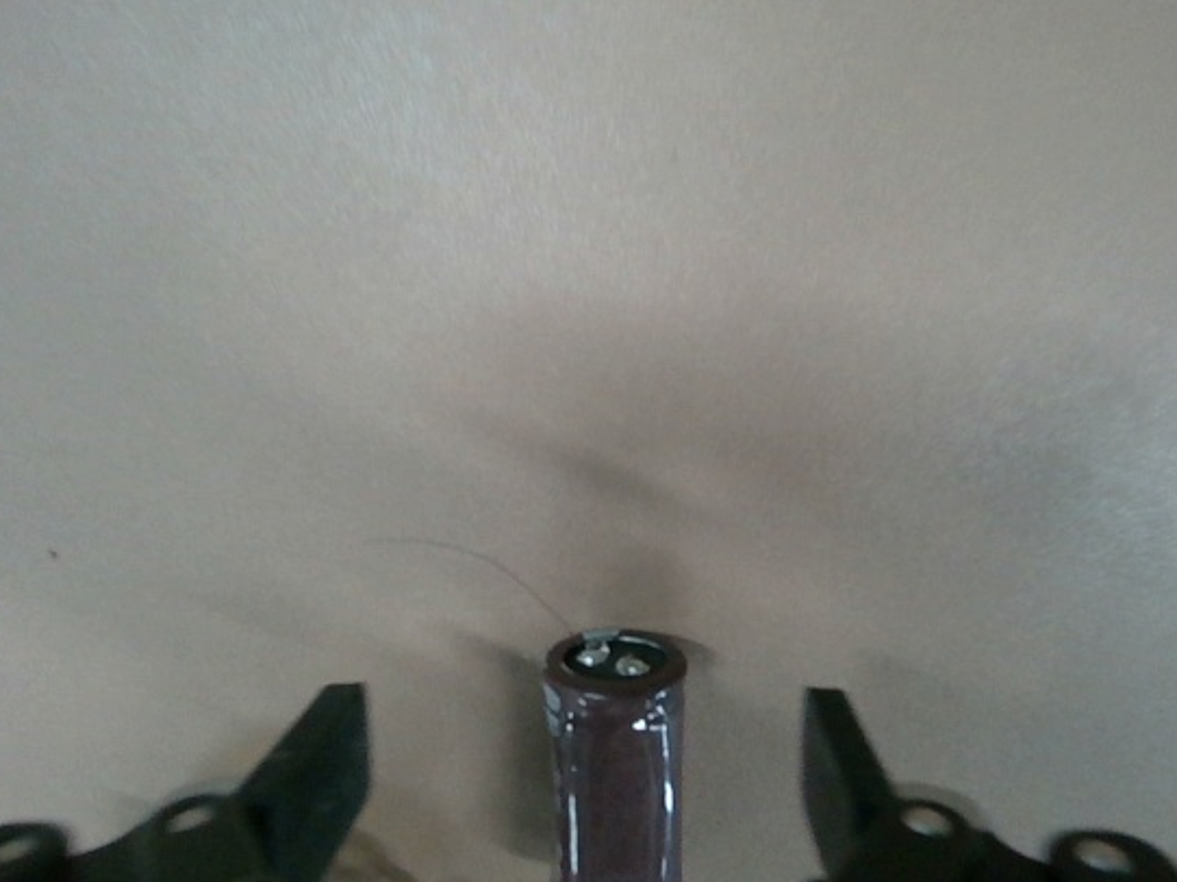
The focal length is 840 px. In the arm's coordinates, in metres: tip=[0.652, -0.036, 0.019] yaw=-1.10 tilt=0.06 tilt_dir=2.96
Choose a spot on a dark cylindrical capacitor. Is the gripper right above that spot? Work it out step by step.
Dark cylindrical capacitor: at (615, 780)
Spot straight below the gripper: (584, 736)
Error right in the picture ≈ 0.006 m
Error up in the picture ≈ -0.011 m
Picture right, in the arm's axes = (cos(yaw), sin(yaw)) = (cos(-1.10), sin(-1.10)) = (0.454, -0.891)
Picture up, in the arm's axes = (-sin(yaw), cos(yaw)) = (0.891, 0.454)
Move = error right × picture right + error up × picture up = 0.006 × (0.454, -0.891) + (-0.011) × (0.891, 0.454) = (-0.007, -0.010) m
Goal = tip + move = (0.652, -0.036) + (-0.007, -0.010) = (0.645, -0.046) m
Distance to move = √((-0.007)² + (-0.010)²) = 0.012 m
Lined up (within 0.02 m)? 0.012 < 0.02, so yes
